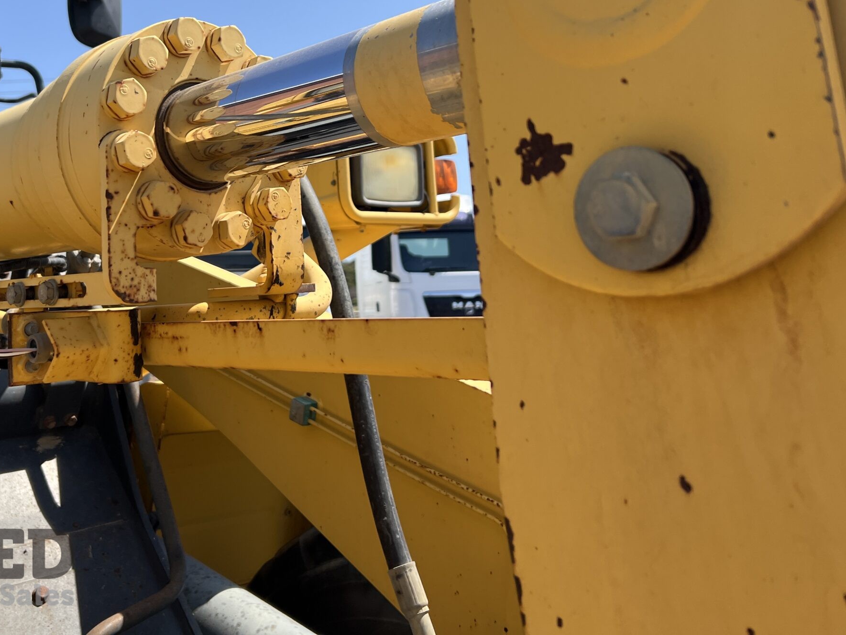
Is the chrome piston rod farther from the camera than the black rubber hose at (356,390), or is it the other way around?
The black rubber hose is deeper.
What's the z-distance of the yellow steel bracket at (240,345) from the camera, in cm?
Around 159 centimetres.
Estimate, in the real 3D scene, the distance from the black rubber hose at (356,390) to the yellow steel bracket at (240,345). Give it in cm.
Just about 49 centimetres.
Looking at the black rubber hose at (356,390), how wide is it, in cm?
Best guess: 3 centimetres.
